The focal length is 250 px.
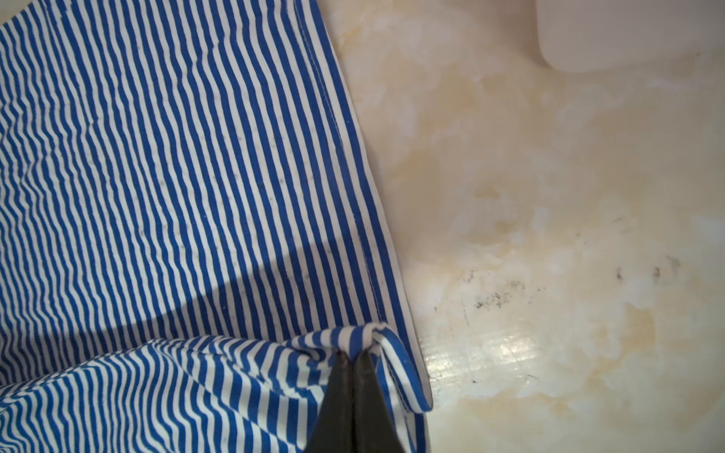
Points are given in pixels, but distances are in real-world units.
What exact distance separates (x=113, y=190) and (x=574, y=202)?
0.288m

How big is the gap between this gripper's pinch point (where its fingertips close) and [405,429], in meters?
0.067

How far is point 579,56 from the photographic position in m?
0.120

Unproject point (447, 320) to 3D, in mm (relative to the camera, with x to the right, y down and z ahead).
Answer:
(53, 54, 141)

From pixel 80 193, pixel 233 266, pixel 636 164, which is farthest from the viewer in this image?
pixel 80 193

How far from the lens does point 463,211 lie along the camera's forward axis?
5.37 inches

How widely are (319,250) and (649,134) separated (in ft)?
0.562

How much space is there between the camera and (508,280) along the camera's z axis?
0.134 m

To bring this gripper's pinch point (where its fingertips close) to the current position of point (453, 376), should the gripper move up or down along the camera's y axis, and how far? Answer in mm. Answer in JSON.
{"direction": "down", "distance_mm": 34}

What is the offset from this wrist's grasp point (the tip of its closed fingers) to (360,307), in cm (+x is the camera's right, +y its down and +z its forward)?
(0.5, 0.0, 5.5)

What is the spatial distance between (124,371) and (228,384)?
94mm

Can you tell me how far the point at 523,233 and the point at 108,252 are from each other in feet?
0.895

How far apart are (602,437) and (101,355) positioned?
320 mm

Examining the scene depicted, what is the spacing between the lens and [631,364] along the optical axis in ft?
0.408

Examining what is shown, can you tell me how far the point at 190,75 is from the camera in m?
0.164

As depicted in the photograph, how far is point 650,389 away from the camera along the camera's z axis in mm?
123

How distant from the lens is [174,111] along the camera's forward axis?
0.169m

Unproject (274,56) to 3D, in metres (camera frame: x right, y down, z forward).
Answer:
(-0.047, -0.090, 0.152)

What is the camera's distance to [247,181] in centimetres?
15.9

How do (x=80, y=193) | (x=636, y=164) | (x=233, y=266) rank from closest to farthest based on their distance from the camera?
(x=636, y=164) → (x=233, y=266) → (x=80, y=193)

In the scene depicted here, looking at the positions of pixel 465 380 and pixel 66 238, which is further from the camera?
pixel 66 238

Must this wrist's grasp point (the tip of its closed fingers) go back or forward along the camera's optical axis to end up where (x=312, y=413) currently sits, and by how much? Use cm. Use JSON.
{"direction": "forward", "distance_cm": 4.3}

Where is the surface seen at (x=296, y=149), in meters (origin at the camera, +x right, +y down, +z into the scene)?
(-0.034, -0.038, 0.154)

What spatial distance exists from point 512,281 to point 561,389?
0.057 meters

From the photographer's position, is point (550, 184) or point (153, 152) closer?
point (550, 184)

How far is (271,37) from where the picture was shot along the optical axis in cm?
15.1
